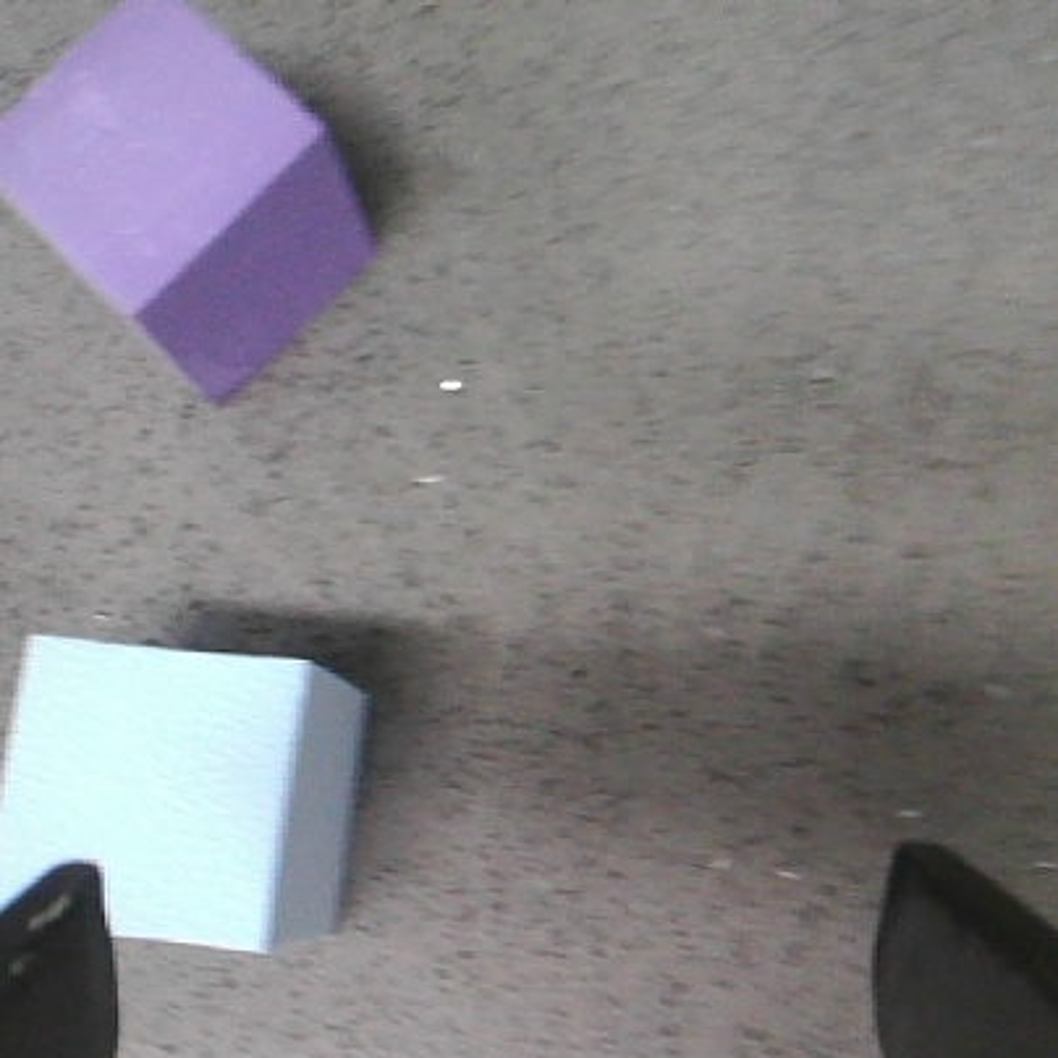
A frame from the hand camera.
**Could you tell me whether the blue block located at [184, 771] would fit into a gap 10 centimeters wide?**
yes

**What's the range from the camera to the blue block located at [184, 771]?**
Looks like 24.1 centimeters.

